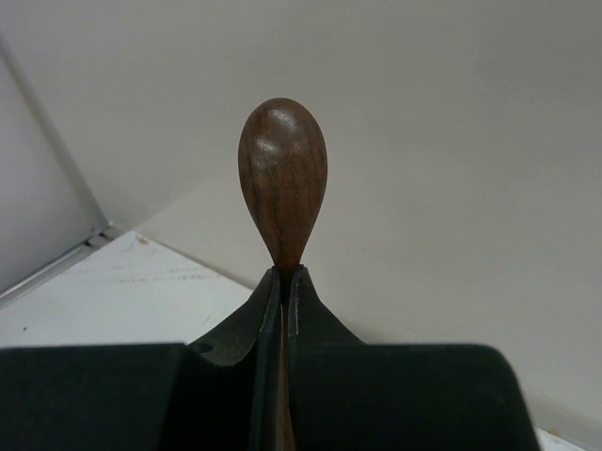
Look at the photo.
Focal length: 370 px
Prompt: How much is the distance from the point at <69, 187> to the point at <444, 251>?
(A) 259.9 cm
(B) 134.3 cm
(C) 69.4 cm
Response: C

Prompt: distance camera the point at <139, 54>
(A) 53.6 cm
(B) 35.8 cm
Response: B

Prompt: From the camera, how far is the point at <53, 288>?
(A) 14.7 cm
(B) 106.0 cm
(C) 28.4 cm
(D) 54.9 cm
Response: D

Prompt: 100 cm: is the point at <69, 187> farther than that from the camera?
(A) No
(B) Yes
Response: A

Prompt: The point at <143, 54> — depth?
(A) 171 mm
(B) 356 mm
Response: B

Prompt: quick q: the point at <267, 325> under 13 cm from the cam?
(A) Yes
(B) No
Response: A

